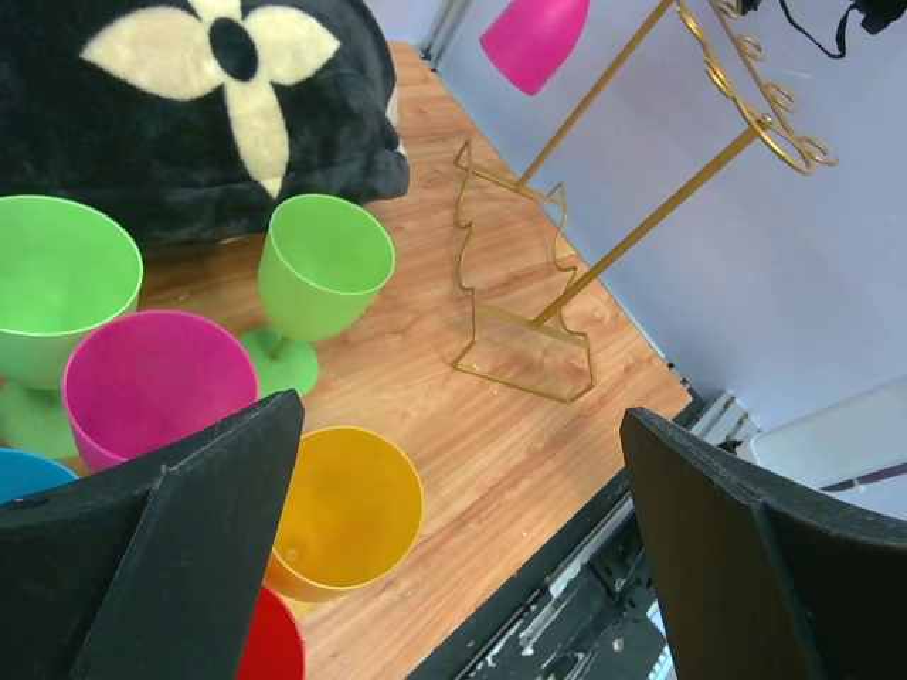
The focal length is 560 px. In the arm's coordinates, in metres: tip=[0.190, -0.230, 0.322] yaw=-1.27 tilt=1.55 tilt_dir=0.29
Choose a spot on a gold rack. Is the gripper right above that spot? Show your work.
Gold rack: at (770, 126)
Where the gripper would land: (245, 628)
Error right in the picture ~ 0.231 m
Error up in the picture ~ 0.298 m
Picture right, in the arm's axes = (cos(yaw), sin(yaw)) = (cos(-1.27), sin(-1.27)) = (0.296, -0.955)
Picture up, in the arm's axes = (-sin(yaw), cos(yaw)) = (0.955, 0.296)
Move = error right * picture right + error up * picture up = 0.231 * (0.296, -0.955) + 0.298 * (0.955, 0.296) = (0.353, -0.132) m
Target = tip + move = (0.190, -0.230) + (0.353, -0.132) = (0.543, -0.362) m
Distance to move = sqrt(0.353**2 + (-0.132)**2) = 0.377 m
Lined up (within 0.02 m)? 0.377 >= 0.02, so no
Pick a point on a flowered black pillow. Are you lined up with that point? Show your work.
Flowered black pillow: at (177, 116)
Where the gripper would land: (245, 628)
Error right in the picture ~ -0.138 m
Error up in the picture ~ 0.238 m
Picture right, in the arm's axes = (cos(yaw), sin(yaw)) = (cos(-1.27), sin(-1.27)) = (0.296, -0.955)
Picture up, in the arm's axes = (-sin(yaw), cos(yaw)) = (0.955, 0.296)
Move = error right * picture right + error up * picture up = -0.138 * (0.296, -0.955) + 0.238 * (0.955, 0.296) = (0.186, 0.202) m
Target = tip + move = (0.190, -0.230) + (0.186, 0.202) = (0.376, -0.028) m
Distance to move = sqrt(0.186**2 + 0.202**2) = 0.275 m
Lined up (within 0.02 m)? 0.275 >= 0.02, so no
